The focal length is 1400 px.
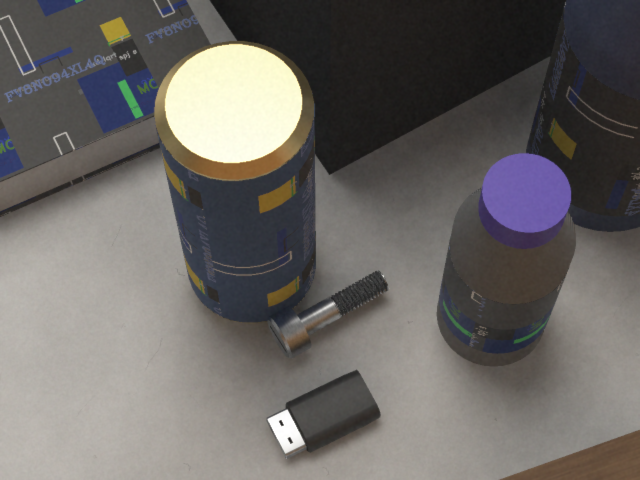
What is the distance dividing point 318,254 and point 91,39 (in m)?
0.134

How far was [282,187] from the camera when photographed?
470 millimetres

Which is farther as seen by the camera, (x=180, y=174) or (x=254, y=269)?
(x=254, y=269)

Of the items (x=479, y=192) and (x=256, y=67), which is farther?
(x=479, y=192)

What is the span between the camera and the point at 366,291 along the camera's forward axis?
0.564m

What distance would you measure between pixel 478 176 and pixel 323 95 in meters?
0.089

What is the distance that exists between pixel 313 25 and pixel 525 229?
0.375 ft

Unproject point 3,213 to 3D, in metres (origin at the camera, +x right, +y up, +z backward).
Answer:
(-0.134, 0.011, -0.592)

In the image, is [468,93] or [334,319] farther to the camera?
[468,93]

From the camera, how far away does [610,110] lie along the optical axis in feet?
1.663

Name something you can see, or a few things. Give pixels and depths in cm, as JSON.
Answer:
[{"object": "plug", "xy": [324, 415], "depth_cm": 54.4}, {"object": "bottle", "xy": [506, 261], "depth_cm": 48.6}]

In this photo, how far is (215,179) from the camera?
17.90 inches

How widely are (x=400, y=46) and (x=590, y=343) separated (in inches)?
5.64

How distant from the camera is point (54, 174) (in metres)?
0.588

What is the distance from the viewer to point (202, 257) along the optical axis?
1.708 feet

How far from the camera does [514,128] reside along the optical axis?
0.610 m

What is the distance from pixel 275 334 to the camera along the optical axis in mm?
561

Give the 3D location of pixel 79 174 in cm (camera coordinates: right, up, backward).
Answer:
(-10.2, 2.8, -59.8)
